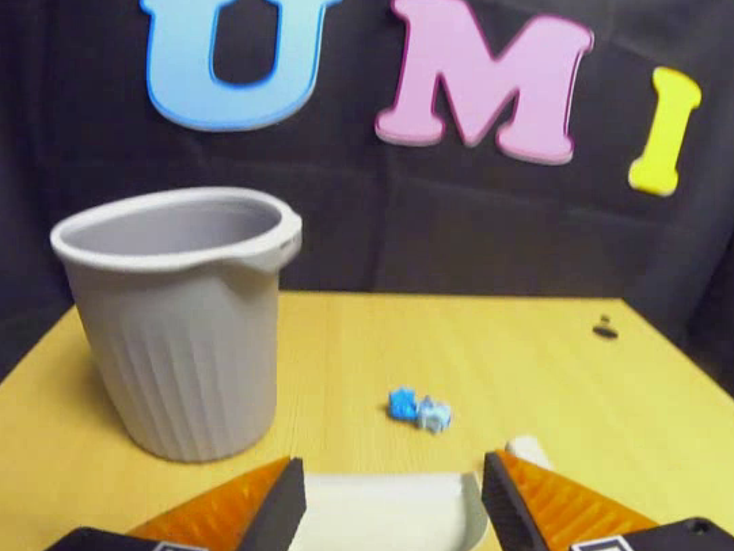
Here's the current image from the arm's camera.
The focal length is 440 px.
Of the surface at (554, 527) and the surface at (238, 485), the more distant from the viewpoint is the surface at (238, 485).
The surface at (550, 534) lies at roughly 78mm from the camera.
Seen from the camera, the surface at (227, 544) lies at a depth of 79mm.
